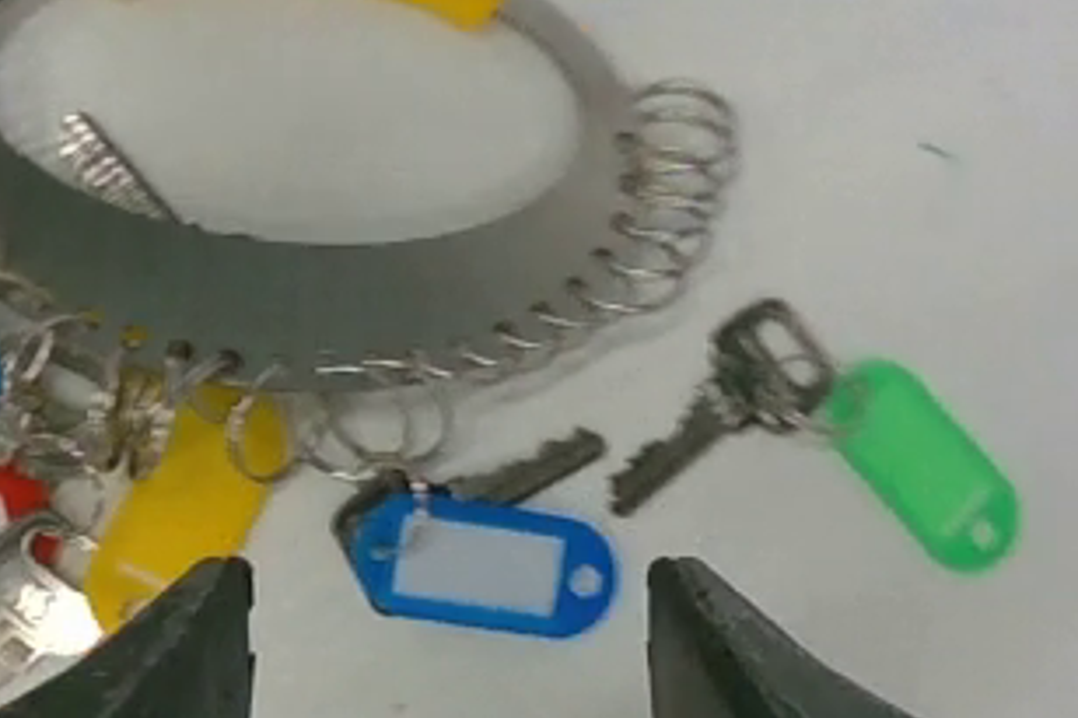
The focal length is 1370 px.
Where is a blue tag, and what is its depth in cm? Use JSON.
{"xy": [442, 562], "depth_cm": 24.5}
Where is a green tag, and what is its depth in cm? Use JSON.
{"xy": [932, 474], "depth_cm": 26.2}
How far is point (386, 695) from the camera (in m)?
0.244
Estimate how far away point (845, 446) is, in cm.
26.1
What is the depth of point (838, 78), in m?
0.268
